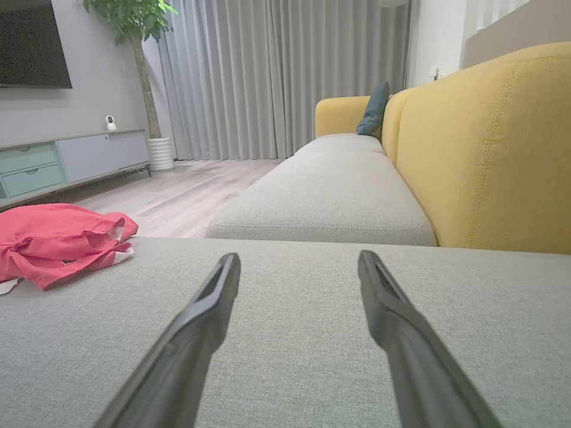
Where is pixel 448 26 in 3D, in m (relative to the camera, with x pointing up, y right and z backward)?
(1.156, 1.005, -1.824)

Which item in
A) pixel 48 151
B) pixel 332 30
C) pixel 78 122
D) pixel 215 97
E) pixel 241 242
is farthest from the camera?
pixel 215 97

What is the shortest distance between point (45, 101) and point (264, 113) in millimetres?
2265

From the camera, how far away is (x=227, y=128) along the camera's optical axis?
4.092 meters

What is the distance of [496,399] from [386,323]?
7.82 inches

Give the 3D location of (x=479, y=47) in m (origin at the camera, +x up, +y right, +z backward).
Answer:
(0.771, 0.896, -1.358)

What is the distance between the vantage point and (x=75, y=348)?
278 millimetres

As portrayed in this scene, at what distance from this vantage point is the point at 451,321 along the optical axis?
0.269 metres

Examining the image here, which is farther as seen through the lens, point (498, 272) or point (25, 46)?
point (25, 46)

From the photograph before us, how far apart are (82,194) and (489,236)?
10.039 feet

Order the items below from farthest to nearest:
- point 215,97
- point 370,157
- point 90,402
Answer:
point 215,97 > point 370,157 > point 90,402

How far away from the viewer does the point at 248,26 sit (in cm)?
363.6

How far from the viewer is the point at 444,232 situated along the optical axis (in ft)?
2.082

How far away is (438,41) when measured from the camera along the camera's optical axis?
6.747ft

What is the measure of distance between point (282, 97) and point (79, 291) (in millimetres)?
3782

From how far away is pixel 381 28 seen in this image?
3.341 m

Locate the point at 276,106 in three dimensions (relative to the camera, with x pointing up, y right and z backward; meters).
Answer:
(1.359, -0.106, -3.848)

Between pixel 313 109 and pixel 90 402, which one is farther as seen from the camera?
pixel 313 109

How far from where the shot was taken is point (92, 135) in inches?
99.35

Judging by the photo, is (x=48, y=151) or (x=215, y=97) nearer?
(x=48, y=151)

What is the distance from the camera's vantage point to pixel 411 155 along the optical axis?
110.6cm

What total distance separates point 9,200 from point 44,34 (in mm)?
1435

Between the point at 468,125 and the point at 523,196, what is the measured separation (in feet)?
0.543
